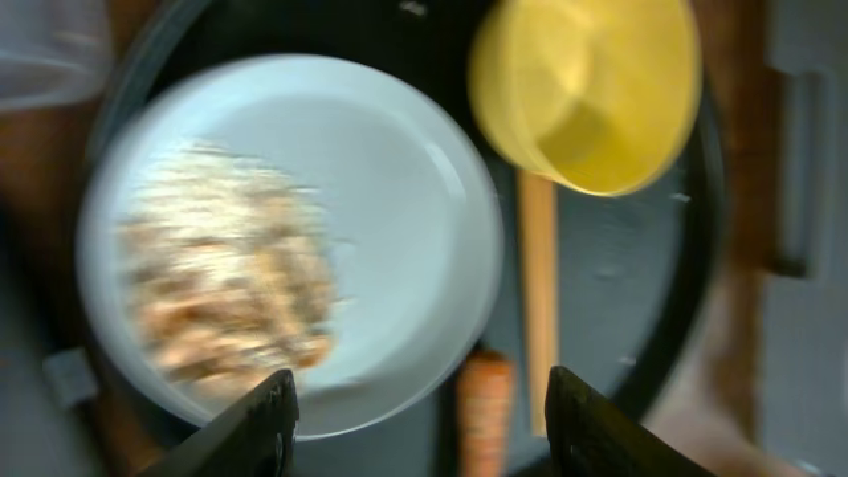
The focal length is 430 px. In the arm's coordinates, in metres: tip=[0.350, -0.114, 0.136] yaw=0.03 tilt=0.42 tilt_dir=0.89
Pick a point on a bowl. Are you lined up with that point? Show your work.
Bowl: at (313, 113)
Where the gripper would land: (349, 266)
Gap right in the picture ~ -0.017 m
Gap up in the picture ~ 0.078 m
Picture right, in the arm's axes = (cos(yaw), sin(yaw)) = (cos(0.03), sin(0.03)) = (1.000, 0.030)
Picture up, in the arm's axes = (-sin(yaw), cos(yaw)) = (-0.030, 1.000)
Move = gap right * picture right + gap up * picture up = -0.017 * (1.000, 0.030) + 0.078 * (-0.030, 1.000) = (-0.019, 0.077) m
Goal = tip + move = (0.350, -0.114) + (-0.019, 0.077) = (0.331, -0.037) m
Distance to move = sqrt((-0.019)**2 + 0.077**2) = 0.079 m
Lined up (within 0.02 m)? 0.079 >= 0.02, so no
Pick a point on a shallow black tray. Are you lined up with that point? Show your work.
Shallow black tray: at (640, 239)
Where the gripper would land: (349, 266)
Gap right in the picture ~ 0.193 m
Gap up in the picture ~ 0.007 m
Picture right, in the arm's axes = (cos(yaw), sin(yaw)) = (cos(0.03), sin(0.03)) = (1.000, 0.030)
Picture up, in the arm's axes = (-sin(yaw), cos(yaw)) = (-0.030, 1.000)
Move = gap right * picture right + gap up * picture up = 0.193 * (1.000, 0.030) + 0.007 * (-0.030, 1.000) = (0.193, 0.013) m
Goal = tip + move = (0.350, -0.114) + (0.193, 0.013) = (0.543, -0.101) m
Distance to move = sqrt(0.193**2 + 0.013**2) = 0.193 m
Lined up (within 0.02 m)? 0.193 >= 0.02, so no
